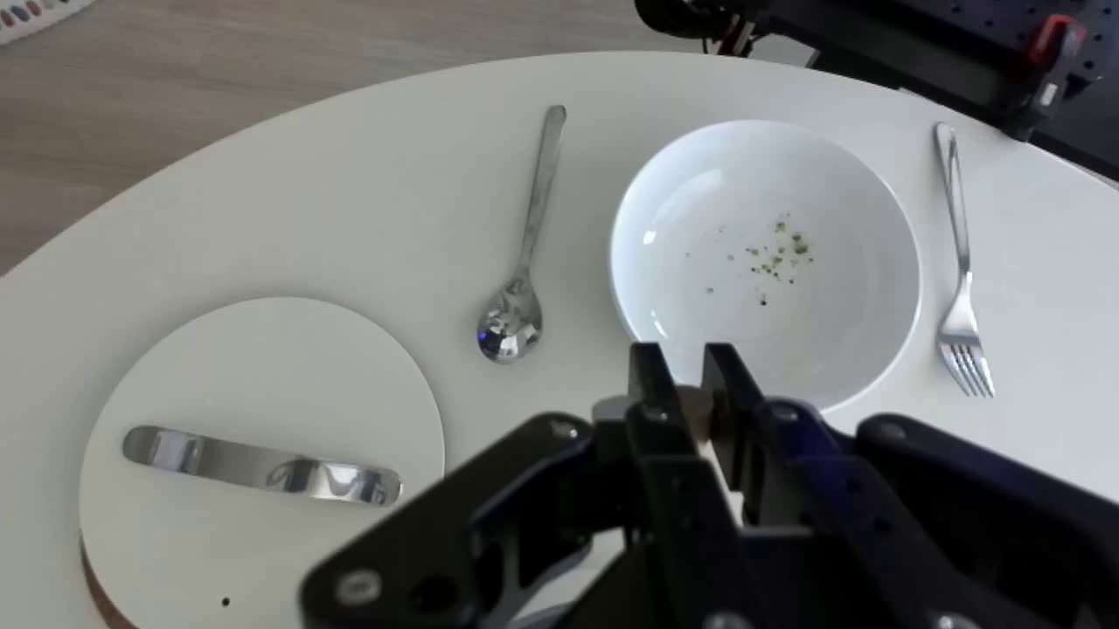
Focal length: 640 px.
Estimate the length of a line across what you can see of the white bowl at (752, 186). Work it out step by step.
Actual span ≈ 17.8 cm
Edges: (613, 231), (920, 287)
Span in the image = √((920 − 613)² + (287 − 231)²) = 312 px
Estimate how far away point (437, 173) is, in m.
0.429
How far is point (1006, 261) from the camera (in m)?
0.427
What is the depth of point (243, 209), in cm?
42.0
